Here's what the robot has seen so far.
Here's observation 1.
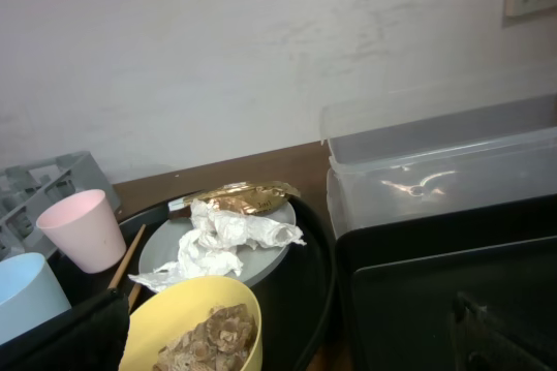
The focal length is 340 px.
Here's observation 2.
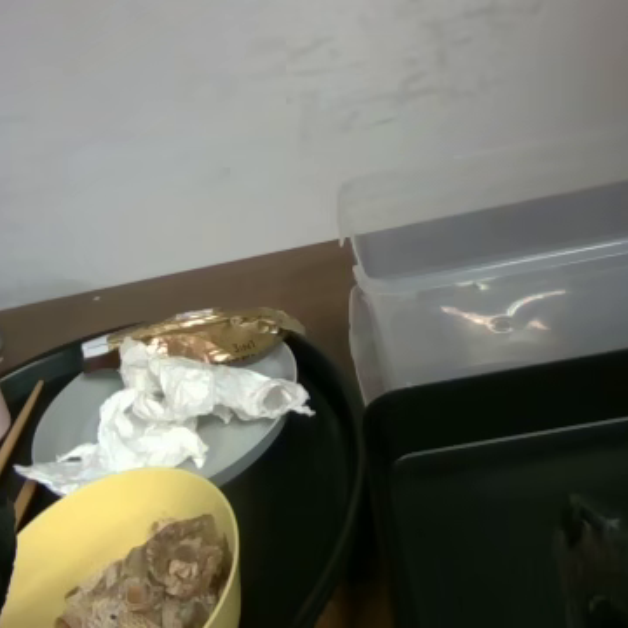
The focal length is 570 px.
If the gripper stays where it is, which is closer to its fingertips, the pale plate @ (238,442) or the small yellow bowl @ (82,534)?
The small yellow bowl
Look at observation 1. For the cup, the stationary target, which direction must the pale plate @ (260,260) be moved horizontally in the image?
Left
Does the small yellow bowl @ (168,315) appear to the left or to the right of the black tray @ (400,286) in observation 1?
Left
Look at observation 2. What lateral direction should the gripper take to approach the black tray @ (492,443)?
Right
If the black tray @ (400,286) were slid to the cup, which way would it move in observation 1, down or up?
Up
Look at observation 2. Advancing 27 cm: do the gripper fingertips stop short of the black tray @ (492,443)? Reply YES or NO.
NO
